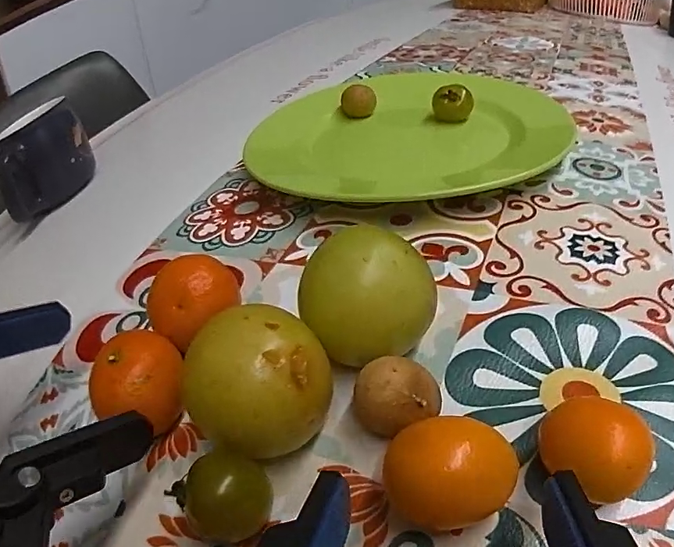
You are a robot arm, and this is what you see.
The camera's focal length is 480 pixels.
Q: Find the depth of the point at (36, 302). Give it in inches. Reply in plain English.
A: Measured from the camera, the point at (36, 302) is 10.7 inches away.
Q: What's the distance from my viewpoint to the point at (465, 495) in inches? Reply in plain English.
A: The distance from the camera to the point at (465, 495) is 4.3 inches.
Q: Pick the nearer of the point at (646, 164) and the point at (627, 131). Reply in plain English.
A: Depth-wise, of the point at (646, 164) and the point at (627, 131), the nearer is the point at (646, 164).
